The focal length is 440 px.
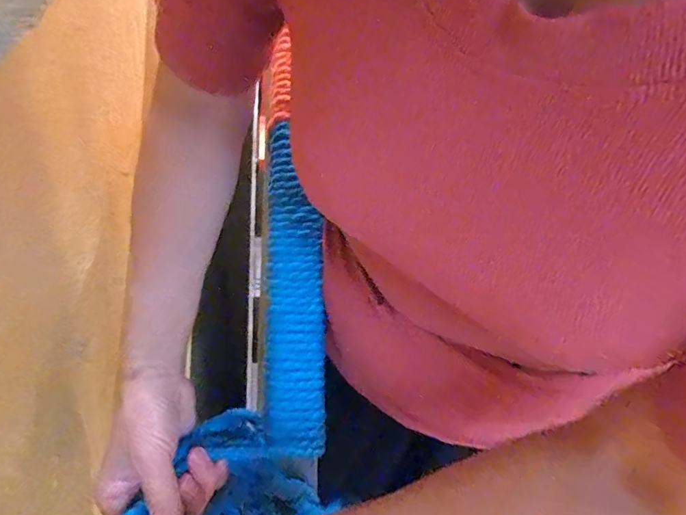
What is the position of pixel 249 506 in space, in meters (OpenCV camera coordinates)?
(-0.075, 0.193, 0.355)

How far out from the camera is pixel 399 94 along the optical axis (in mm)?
241

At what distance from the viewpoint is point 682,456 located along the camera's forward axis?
19.6cm

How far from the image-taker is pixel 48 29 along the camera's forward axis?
370mm

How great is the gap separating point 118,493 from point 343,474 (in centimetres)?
24.8

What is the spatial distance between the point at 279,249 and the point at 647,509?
27.8 centimetres

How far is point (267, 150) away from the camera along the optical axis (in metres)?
0.400

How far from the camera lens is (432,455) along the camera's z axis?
1.542ft

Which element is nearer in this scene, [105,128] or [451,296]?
[451,296]

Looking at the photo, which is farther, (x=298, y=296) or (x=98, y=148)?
(x=98, y=148)

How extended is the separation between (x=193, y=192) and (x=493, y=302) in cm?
23.5

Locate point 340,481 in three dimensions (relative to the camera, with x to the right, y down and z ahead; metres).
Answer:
(-0.006, 0.236, 0.492)

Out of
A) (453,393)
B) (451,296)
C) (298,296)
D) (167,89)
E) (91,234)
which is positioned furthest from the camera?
(91,234)

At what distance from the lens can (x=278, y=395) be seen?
1.245 feet

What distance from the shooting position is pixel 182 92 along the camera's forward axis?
1.018 feet

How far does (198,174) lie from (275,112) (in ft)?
0.333

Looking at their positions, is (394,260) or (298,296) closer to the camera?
(394,260)

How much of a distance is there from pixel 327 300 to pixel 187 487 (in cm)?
17.6

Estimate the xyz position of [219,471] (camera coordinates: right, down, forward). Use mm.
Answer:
(-97, 165, 349)

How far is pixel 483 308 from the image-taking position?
259 mm

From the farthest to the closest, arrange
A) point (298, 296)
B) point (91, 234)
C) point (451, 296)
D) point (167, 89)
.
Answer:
point (91, 234)
point (298, 296)
point (167, 89)
point (451, 296)

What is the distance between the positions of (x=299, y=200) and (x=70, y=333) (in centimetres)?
27.2

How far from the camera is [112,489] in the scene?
1.033ft
